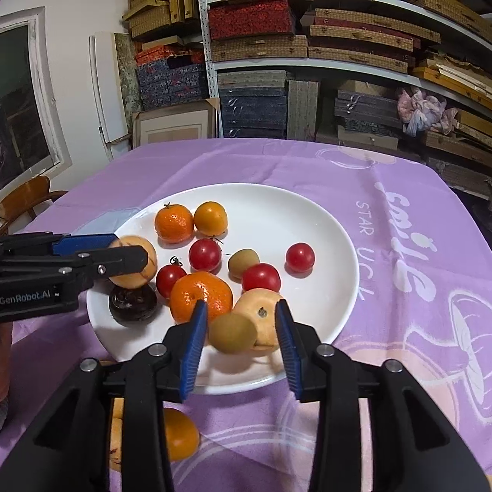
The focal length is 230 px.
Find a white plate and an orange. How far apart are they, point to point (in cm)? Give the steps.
White plate: pixel (268, 219), depth: about 27.7 cm
Orange: pixel (173, 223), depth: about 24.2 cm
Gap in the image plane: about 10.5 cm
Depth gap = 27.7 - 24.2 = 3.5 cm
Straight-line distance = sqrt(gap in the image plane^2 + depth gap^2) = sqrt(10.5^2 + 3.5^2) = 11.1 cm
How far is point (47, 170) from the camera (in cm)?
96.7
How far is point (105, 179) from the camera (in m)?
0.500
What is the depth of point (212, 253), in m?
0.211
